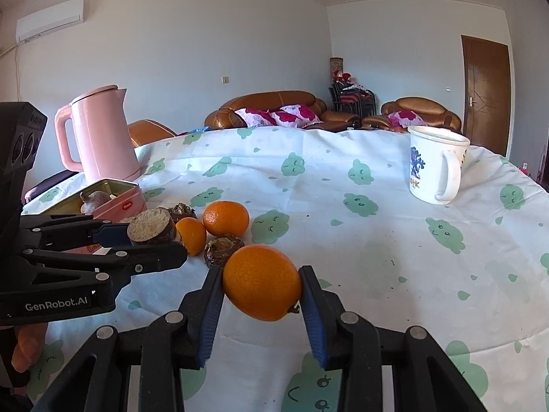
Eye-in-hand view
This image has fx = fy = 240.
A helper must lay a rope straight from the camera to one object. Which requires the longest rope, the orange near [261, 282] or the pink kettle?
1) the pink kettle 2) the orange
1
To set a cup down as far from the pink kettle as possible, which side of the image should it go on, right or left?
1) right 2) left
1
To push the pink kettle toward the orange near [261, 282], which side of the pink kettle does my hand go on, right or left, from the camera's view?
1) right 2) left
2
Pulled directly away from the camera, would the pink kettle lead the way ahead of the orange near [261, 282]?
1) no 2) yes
2
